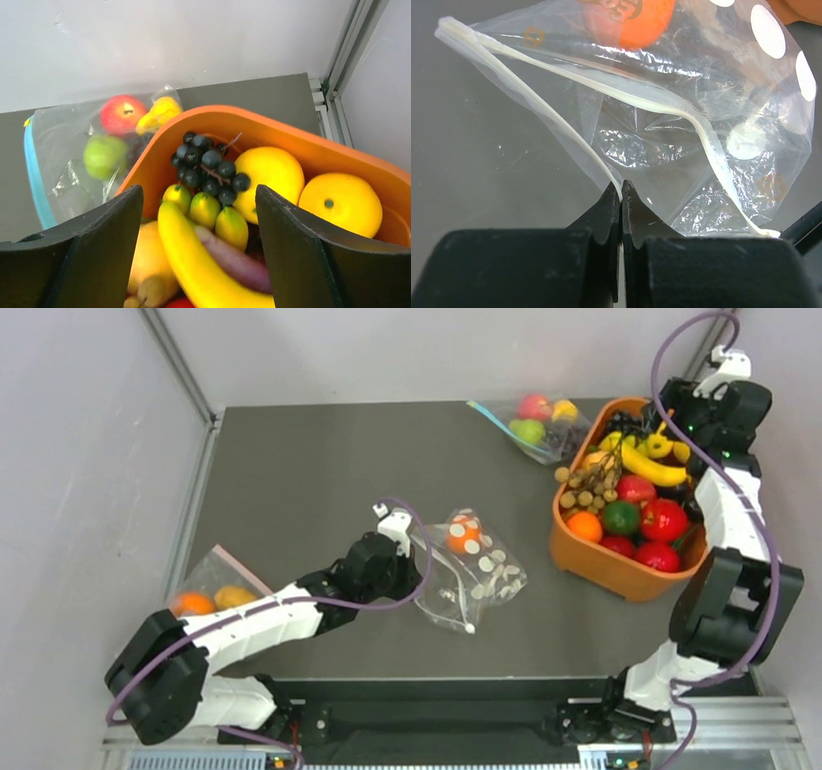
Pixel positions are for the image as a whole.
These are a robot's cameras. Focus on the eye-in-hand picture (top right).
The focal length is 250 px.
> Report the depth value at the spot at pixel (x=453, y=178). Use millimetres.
199 millimetres
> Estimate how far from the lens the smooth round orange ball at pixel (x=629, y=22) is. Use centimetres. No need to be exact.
22 centimetres
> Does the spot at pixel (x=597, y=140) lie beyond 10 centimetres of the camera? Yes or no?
Yes
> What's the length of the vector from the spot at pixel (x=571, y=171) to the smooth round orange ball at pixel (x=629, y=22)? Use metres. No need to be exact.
0.14 metres
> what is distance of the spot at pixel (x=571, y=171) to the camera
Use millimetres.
226 millimetres
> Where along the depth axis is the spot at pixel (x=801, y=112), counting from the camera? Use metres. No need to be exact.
0.29 metres
